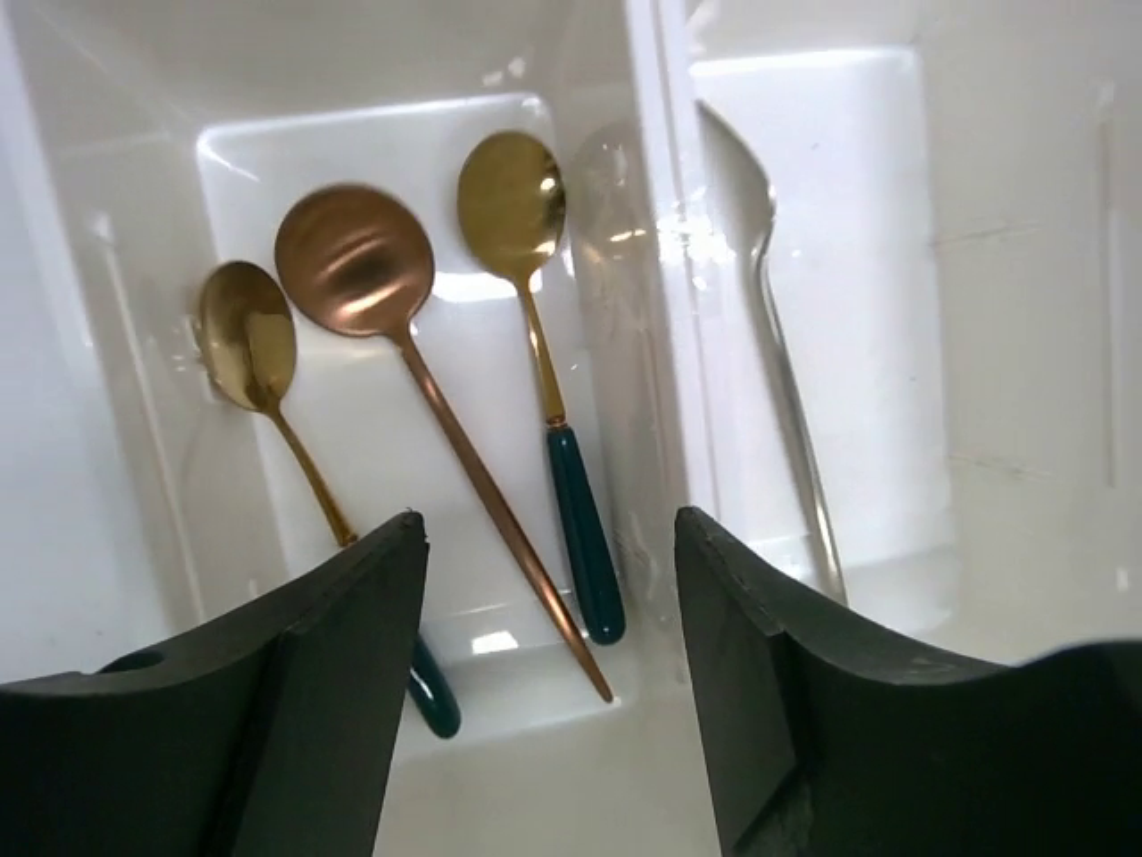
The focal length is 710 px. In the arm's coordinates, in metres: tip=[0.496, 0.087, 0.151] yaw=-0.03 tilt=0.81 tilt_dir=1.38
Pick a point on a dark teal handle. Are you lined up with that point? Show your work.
Dark teal handle: pixel (593, 570)
Going straight down, the gripper lands at: (511, 463)
Offset right in the picture ≈ 0.028 m
Offset up in the picture ≈ -0.039 m
Picture right, in the arm's axes = (cos(yaw), sin(yaw)) = (cos(-0.03), sin(-0.03)) = (1.000, -0.030)
Picture up, in the arm's axes = (-sin(yaw), cos(yaw)) = (0.030, 1.000)
Move = offset right * picture right + offset up * picture up = 0.028 * (1.000, -0.030) + (-0.039) * (0.030, 1.000) = (0.027, -0.040) m
New position = tip + move = (0.496, 0.087) + (0.027, -0.040) = (0.523, 0.047) m
Length of the move = sqrt(0.027^2 + (-0.040)^2) = 0.048 m
Lined up (within 0.02 m)? 0.048 >= 0.02, so no
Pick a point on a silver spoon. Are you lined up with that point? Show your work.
Silver spoon: pixel (727, 156)
Going straight down, the gripper lands at: (511, 463)
Offset right in the picture ≈ 0.081 m
Offset up in the picture ≈ 0.111 m
Picture right, in the arm's axes = (cos(yaw), sin(yaw)) = (cos(-0.03), sin(-0.03)) = (1.000, -0.030)
Picture up, in the arm's axes = (-sin(yaw), cos(yaw)) = (0.030, 1.000)
Move = offset right * picture right + offset up * picture up = 0.081 * (1.000, -0.030) + 0.111 * (0.030, 1.000) = (0.084, 0.109) m
New position = tip + move = (0.496, 0.087) + (0.084, 0.109) = (0.580, 0.196) m
Length of the move = sqrt(0.084^2 + 0.109^2) = 0.138 m
Lined up (within 0.02 m)? 0.138 >= 0.02, so no
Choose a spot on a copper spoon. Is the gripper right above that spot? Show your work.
Copper spoon: pixel (350, 250)
Going straight down, the gripper lands at: (511, 463)
Offset right in the picture ≈ -0.051 m
Offset up in the picture ≈ 0.072 m
Picture right, in the arm's axes = (cos(yaw), sin(yaw)) = (cos(-0.03), sin(-0.03)) = (1.000, -0.030)
Picture up, in the arm's axes = (-sin(yaw), cos(yaw)) = (0.030, 1.000)
Move = offset right * picture right + offset up * picture up = -0.051 * (1.000, -0.030) + 0.072 * (0.030, 1.000) = (-0.049, 0.074) m
New position = tip + move = (0.496, 0.087) + (-0.049, 0.074) = (0.447, 0.161) m
Length of the move = sqrt((-0.049)^2 + 0.074^2) = 0.089 m
Lined up (within 0.02 m)? 0.089 >= 0.02, so no
